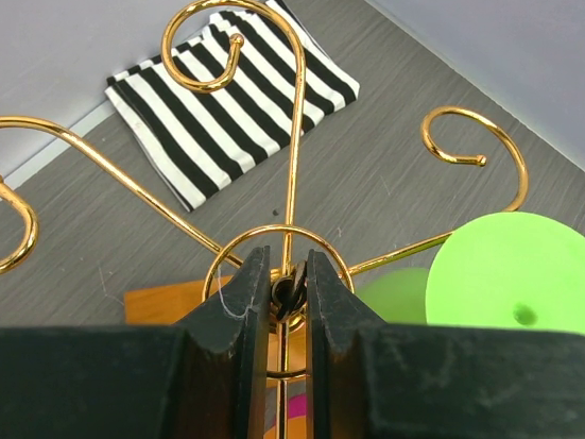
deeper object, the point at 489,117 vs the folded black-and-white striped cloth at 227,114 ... point at 489,117
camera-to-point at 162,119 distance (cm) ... 50.4
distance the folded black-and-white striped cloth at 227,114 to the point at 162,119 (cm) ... 8.0
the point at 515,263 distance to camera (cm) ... 14.9
